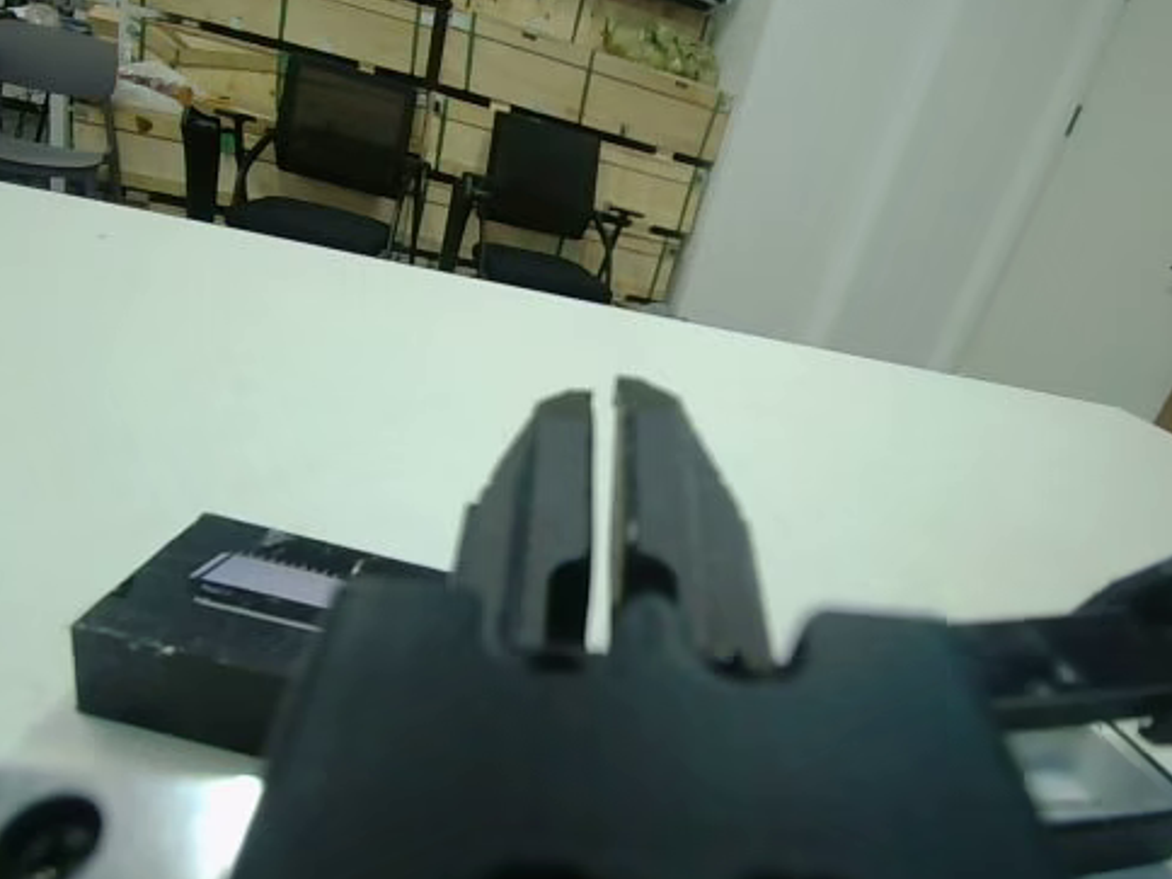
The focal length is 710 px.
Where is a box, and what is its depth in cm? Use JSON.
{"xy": [187, 655], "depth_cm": 15.8}
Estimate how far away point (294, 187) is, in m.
2.693
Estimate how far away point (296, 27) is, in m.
2.668
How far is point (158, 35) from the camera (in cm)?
268.0
